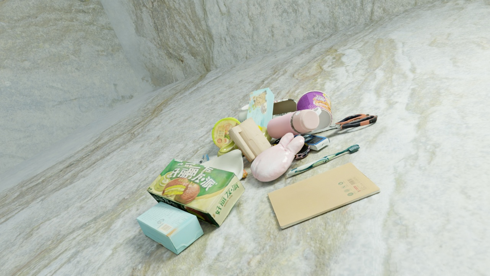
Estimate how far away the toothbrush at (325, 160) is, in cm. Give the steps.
Edges: (286, 175), (359, 146)
Actual span parallel to the image plane ≈ 19.1 cm
Span in the image = √((359 - 286)² + (175 - 146)²) = 79 px
Focal length ≈ 350 px
Distance from the camera = focal length × actual span / span in the image = 350 × 19.1 / 79 = 84.6 cm
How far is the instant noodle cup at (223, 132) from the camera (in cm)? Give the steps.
Edges: (232, 117), (218, 148)
Actual span parallel to the image plane ≈ 11.6 cm
Span in the image = √((232 - 218)² + (148 - 117)²) = 34 px
Distance from the camera = focal length × actual span / span in the image = 350 × 11.6 / 34 = 119.4 cm
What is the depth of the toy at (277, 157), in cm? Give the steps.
Edges: (254, 177), (304, 139)
Actual span parallel to the image plane ≈ 16.2 cm
Span in the image = √((304 - 254)² + (177 - 139)²) = 63 px
Distance from the camera = focal length × actual span / span in the image = 350 × 16.2 / 63 = 90.0 cm
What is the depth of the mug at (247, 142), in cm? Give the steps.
Edges: (238, 124), (260, 153)
Actual span parallel to the image plane ≈ 10.3 cm
Span in the image = √((260 - 238)² + (153 - 124)²) = 36 px
Distance from the camera = focal length × actual span / span in the image = 350 × 10.3 / 36 = 100.1 cm
